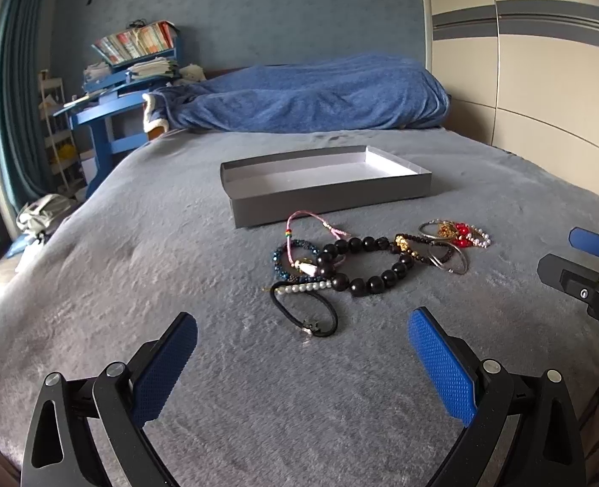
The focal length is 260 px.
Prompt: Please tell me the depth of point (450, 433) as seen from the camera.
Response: 9.2cm.

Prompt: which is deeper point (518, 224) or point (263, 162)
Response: Point (263, 162).

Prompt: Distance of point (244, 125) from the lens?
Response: 99.3cm.

